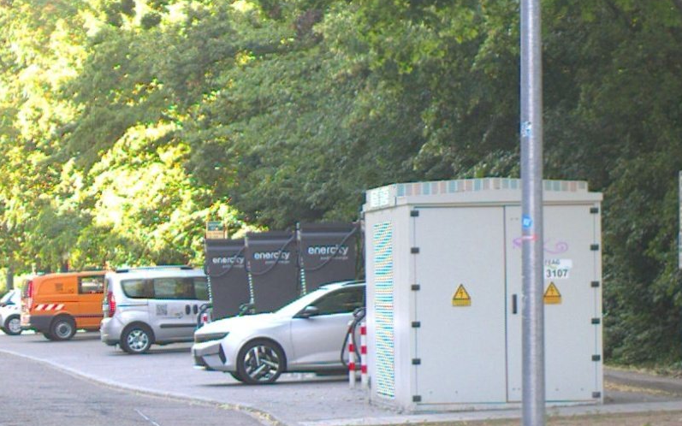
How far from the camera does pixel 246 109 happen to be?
65384mm

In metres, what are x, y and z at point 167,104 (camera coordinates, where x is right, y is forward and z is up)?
(-4.41, 74.53, 2.73)

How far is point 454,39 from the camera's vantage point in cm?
4080

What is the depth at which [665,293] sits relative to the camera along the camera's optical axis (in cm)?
4184

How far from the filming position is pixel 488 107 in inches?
1792

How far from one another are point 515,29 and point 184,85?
108ft

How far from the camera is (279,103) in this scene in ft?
212

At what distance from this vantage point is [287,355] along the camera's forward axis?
4247 centimetres

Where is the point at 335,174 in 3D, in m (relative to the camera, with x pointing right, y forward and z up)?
(-0.12, 61.37, 0.80)

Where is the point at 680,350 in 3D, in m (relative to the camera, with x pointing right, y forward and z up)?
(4.83, 42.05, -1.95)

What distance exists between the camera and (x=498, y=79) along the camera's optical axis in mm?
45546

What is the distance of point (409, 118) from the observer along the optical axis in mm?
55979

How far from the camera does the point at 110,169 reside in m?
78.4
